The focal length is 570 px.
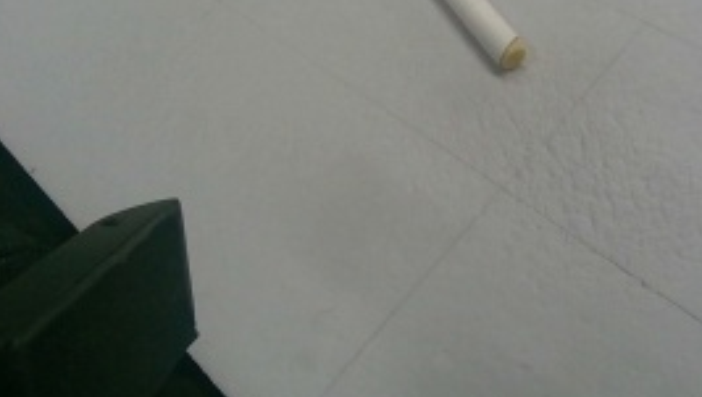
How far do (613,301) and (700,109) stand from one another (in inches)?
3.14

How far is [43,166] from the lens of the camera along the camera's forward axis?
0.812 ft

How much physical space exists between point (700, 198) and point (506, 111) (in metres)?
0.073

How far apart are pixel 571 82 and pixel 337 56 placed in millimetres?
95

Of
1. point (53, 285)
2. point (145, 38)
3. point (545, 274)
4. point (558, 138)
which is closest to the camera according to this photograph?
point (53, 285)

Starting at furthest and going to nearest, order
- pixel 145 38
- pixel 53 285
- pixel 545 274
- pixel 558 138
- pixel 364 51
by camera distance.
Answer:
pixel 145 38, pixel 364 51, pixel 558 138, pixel 545 274, pixel 53 285

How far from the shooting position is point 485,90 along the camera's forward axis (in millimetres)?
214

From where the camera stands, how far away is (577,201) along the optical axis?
18.5 cm

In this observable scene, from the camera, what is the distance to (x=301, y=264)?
0.653ft

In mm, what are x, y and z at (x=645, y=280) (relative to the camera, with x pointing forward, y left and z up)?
(168, -91, -25)

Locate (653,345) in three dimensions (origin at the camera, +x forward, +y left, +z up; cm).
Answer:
(15.9, -8.9, -4.3)

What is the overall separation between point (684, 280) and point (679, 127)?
56 millimetres

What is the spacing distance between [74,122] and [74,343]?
21.3 cm

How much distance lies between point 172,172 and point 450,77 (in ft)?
0.375

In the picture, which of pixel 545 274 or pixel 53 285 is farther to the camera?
pixel 545 274

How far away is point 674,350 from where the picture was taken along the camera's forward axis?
0.515ft

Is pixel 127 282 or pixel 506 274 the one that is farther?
pixel 506 274

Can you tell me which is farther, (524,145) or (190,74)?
(190,74)

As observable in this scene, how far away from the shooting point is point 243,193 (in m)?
0.218

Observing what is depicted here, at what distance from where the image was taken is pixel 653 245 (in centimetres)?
17.2

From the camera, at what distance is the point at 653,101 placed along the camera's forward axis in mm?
195

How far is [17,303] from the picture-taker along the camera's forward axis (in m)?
0.065

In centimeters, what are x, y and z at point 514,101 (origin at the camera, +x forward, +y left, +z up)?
(20.8, -6.1, 3.6)
